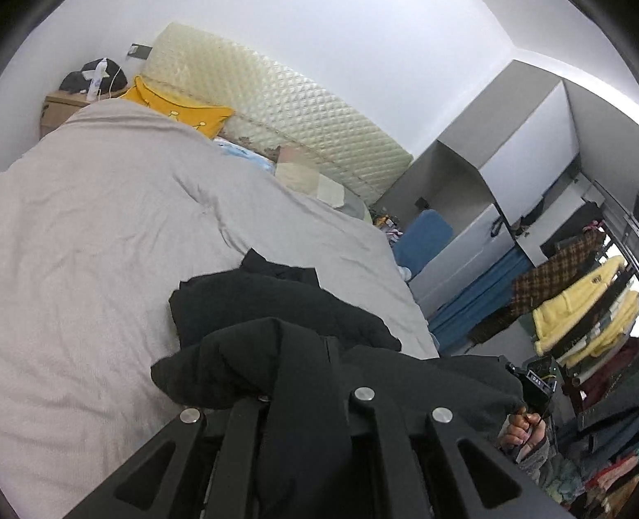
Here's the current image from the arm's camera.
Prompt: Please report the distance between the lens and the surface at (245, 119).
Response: Around 119.0 cm

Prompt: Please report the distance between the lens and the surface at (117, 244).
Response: Around 44.5 cm

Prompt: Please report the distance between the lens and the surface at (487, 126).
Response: Around 112.6 cm

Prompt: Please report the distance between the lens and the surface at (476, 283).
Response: Around 192.8 cm

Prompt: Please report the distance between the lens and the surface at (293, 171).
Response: Around 123.4 cm

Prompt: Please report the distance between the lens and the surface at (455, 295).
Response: Around 209.4 cm

